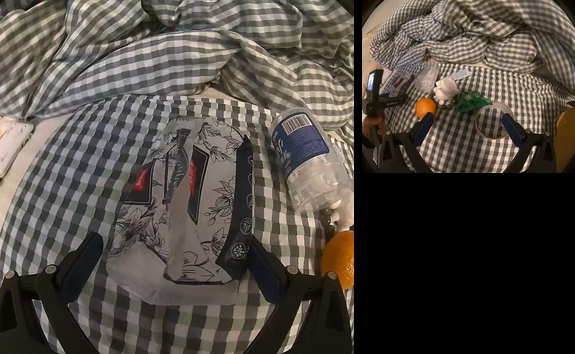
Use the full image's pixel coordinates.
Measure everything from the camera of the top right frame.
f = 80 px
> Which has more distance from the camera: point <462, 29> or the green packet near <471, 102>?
Point <462, 29>
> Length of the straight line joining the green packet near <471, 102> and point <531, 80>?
Approximately 0.224 m
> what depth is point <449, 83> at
Approximately 0.193 m
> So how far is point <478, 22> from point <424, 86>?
Approximately 0.247 m
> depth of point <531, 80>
Approximately 0.220 m
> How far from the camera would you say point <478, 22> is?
Approximately 0.176 m
